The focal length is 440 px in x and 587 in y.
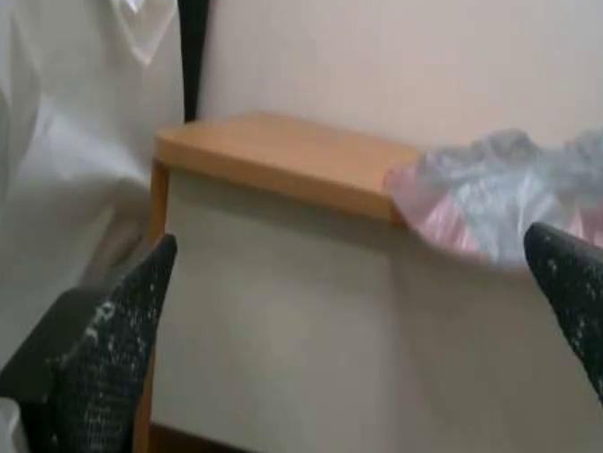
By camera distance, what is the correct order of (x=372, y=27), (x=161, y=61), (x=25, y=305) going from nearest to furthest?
1. (x=25, y=305)
2. (x=161, y=61)
3. (x=372, y=27)

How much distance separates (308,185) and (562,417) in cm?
21.5

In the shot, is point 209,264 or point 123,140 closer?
point 209,264

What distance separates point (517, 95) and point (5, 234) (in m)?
0.563

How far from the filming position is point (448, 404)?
0.310m

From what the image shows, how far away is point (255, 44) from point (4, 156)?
18.85 inches

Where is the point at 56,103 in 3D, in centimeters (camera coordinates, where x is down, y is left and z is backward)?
(-6.3, 16.7, -30.2)

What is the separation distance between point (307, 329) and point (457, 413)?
115 millimetres

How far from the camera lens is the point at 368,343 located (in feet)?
1.017

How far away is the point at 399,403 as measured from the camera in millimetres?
315

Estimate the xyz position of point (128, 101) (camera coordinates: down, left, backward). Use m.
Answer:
(-0.082, 0.151, -0.386)

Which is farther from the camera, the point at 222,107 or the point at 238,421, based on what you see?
the point at 222,107

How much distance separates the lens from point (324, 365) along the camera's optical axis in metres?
0.317

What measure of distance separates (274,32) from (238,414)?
1.294ft

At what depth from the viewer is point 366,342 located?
0.310 m

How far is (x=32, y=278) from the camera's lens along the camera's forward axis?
29.5 centimetres

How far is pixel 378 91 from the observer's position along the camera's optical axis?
58.4 centimetres

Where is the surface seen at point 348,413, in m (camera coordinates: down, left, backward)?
(0.102, -0.035, -0.321)

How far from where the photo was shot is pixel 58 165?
0.295 meters

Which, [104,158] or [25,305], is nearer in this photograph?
[25,305]

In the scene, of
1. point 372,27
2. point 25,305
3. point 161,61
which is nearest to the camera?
point 25,305

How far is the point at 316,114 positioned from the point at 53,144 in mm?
365

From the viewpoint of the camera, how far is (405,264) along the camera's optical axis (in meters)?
0.297
